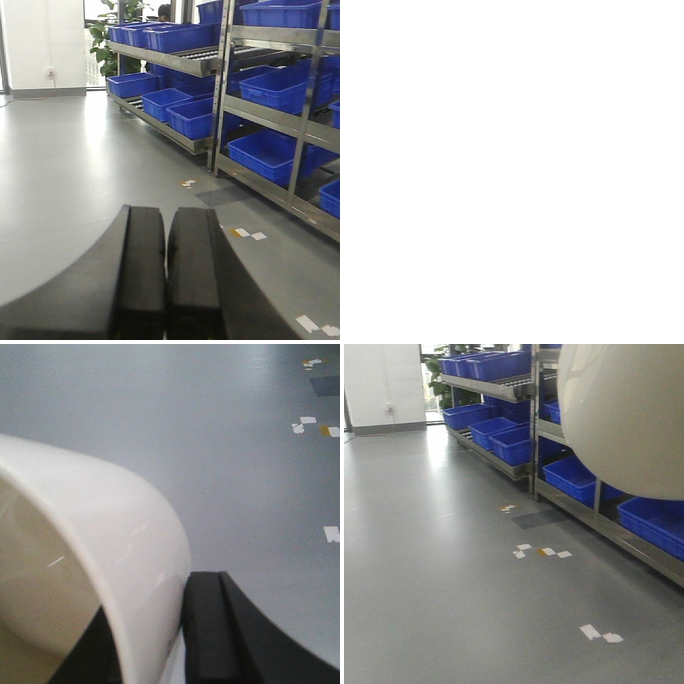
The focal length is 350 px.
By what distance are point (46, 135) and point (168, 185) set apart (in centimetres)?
127.4

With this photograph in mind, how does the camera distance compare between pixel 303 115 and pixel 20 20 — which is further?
pixel 20 20

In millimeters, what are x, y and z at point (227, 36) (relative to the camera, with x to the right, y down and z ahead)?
(331, -766, 1999)

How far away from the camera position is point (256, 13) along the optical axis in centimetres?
178.6

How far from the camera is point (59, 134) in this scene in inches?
113.78

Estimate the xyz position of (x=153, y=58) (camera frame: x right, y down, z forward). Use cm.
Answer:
(-12.6, -85.9, 266.5)

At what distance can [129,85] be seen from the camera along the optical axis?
3.37 meters

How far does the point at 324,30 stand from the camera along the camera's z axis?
1484mm

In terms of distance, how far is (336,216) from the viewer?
159.9 centimetres

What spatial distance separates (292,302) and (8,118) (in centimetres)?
281.5

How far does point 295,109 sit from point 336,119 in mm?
299

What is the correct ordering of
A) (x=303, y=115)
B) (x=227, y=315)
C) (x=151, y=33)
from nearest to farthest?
(x=227, y=315) < (x=303, y=115) < (x=151, y=33)

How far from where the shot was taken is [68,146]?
2.65 metres

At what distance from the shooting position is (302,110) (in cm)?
178.5

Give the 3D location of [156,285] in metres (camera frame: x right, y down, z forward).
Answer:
(-0.003, 0.026, 0.082)

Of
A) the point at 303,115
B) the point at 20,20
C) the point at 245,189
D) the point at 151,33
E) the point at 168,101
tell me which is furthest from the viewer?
the point at 20,20

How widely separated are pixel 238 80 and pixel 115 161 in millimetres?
991

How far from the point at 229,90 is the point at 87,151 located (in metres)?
1.13

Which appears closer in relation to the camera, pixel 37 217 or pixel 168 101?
pixel 37 217

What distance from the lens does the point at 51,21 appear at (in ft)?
12.56

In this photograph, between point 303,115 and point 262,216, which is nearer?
point 303,115

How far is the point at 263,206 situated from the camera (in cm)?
201.4

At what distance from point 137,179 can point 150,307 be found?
214.8 cm
